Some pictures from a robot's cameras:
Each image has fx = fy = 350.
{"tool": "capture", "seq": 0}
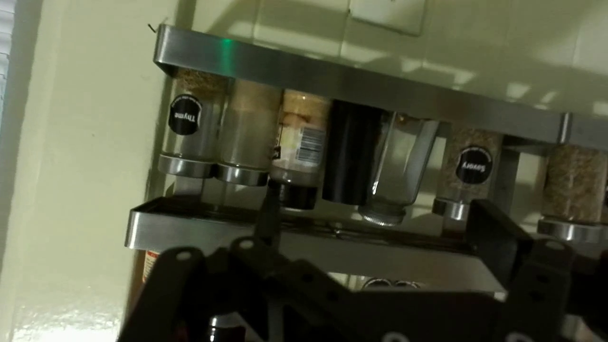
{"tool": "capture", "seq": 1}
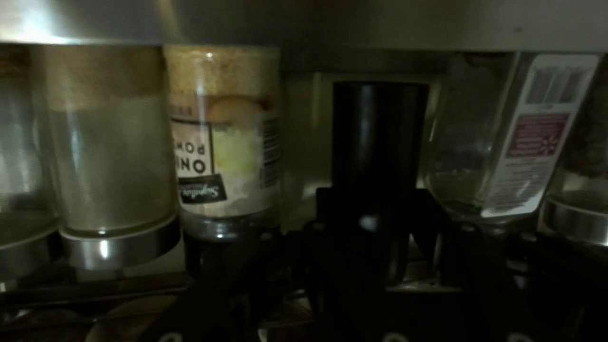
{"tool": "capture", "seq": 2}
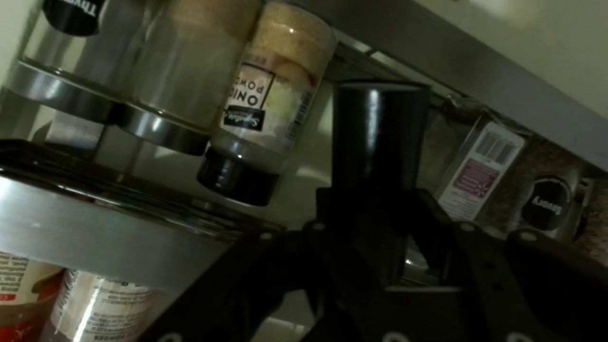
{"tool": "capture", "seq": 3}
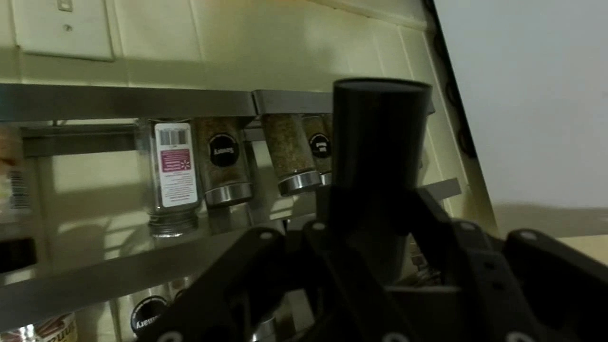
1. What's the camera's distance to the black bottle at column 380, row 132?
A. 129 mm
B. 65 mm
A
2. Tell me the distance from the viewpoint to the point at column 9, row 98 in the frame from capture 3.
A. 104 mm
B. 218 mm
B
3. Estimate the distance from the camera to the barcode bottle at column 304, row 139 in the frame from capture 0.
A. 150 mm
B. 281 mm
B
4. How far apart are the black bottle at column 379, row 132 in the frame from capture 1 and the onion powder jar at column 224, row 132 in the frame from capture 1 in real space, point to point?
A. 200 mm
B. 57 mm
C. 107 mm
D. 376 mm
B
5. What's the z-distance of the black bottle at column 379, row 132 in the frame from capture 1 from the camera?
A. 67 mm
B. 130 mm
B
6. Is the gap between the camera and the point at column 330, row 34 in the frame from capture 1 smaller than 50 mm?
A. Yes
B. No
B
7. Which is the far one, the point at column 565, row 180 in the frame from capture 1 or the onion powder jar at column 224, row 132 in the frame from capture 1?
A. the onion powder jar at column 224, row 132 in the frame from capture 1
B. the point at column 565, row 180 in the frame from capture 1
B
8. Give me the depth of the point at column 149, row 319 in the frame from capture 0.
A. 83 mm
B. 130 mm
A
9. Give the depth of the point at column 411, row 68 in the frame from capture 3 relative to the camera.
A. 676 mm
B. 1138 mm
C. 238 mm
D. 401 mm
A
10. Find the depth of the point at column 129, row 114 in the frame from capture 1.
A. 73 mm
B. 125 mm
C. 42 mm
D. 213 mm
B
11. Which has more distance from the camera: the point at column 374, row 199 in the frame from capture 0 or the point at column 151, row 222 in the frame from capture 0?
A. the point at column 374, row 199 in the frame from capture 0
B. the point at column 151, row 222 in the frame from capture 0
A
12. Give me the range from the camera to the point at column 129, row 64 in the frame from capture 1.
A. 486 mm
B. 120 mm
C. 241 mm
B
